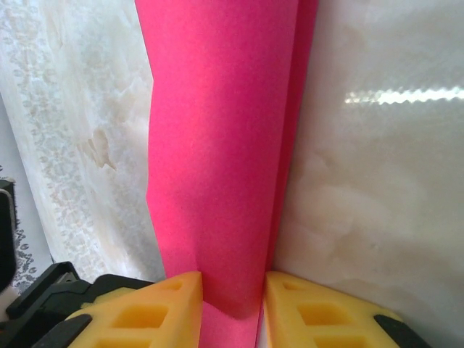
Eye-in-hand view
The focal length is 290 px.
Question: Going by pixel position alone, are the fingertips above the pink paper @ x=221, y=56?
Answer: No

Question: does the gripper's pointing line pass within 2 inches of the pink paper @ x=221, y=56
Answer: No

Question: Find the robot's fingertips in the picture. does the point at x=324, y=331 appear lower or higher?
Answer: Lower

